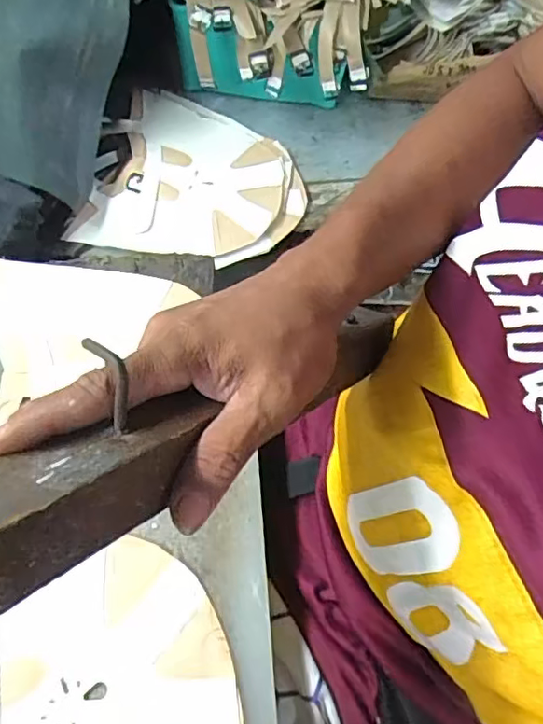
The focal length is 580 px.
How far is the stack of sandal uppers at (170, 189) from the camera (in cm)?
73.6
